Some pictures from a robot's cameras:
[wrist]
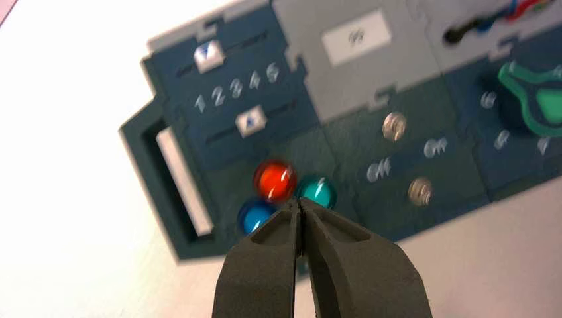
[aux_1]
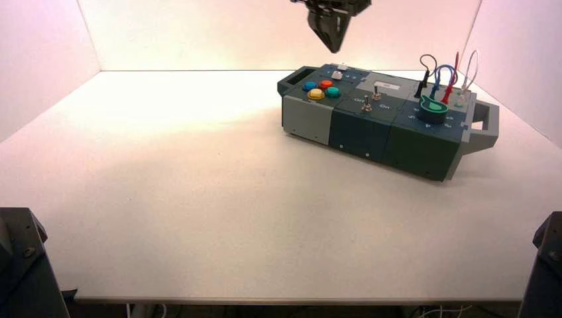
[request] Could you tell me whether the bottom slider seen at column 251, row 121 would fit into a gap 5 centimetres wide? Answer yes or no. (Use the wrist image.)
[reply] yes
